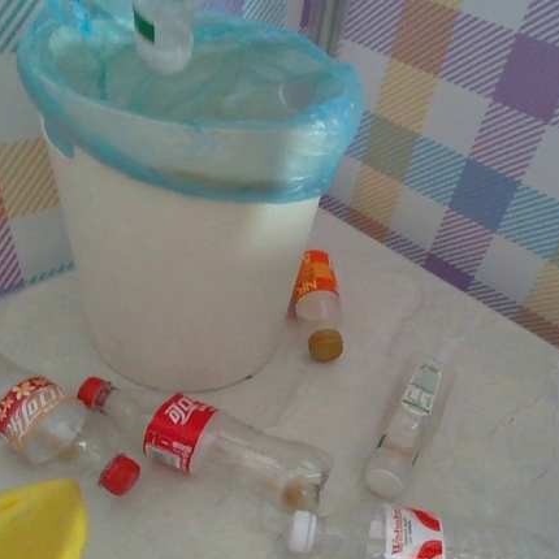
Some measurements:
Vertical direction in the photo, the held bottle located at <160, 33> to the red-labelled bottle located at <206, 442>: down.
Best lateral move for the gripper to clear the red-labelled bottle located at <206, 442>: right.
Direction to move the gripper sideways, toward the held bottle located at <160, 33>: left.
